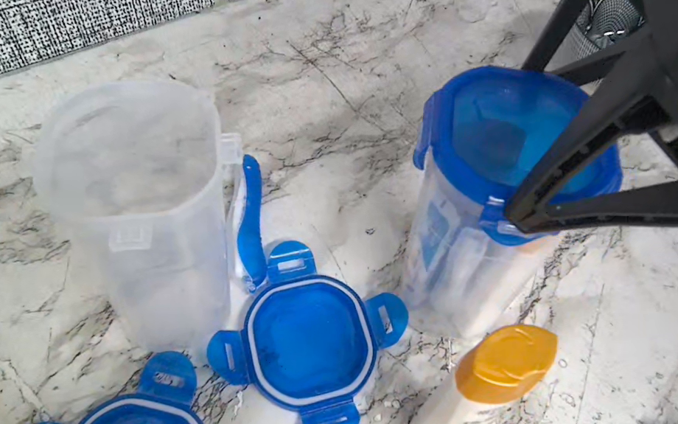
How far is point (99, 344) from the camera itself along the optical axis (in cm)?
29.0

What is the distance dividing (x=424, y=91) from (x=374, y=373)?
25.2cm

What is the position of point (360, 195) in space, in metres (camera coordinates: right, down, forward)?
(0.016, -0.011, 0.381)

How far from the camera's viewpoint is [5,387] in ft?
0.882

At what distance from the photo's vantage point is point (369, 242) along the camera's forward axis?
0.358m

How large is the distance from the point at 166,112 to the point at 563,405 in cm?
28.2

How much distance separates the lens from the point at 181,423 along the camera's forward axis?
0.873 feet

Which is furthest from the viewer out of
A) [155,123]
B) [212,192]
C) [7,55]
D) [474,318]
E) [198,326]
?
[7,55]

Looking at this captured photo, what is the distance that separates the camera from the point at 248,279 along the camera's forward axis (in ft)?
1.043

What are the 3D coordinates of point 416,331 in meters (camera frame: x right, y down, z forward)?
(0.050, 0.074, 0.324)

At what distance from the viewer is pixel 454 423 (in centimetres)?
22.5

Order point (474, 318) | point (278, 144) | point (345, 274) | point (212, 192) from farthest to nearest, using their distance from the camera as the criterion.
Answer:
1. point (278, 144)
2. point (345, 274)
3. point (474, 318)
4. point (212, 192)

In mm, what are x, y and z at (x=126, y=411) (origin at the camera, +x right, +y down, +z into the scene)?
(-120, 105, 266)

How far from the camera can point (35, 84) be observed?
403mm

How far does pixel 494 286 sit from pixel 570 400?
10.6 centimetres

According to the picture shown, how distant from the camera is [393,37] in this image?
0.494 m

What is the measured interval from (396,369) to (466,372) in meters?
0.112

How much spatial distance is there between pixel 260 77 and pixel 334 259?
183 millimetres

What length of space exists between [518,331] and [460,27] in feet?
1.263

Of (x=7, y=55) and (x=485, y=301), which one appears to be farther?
(x=7, y=55)

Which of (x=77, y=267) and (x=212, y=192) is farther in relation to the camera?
(x=77, y=267)

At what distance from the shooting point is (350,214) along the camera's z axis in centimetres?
37.0
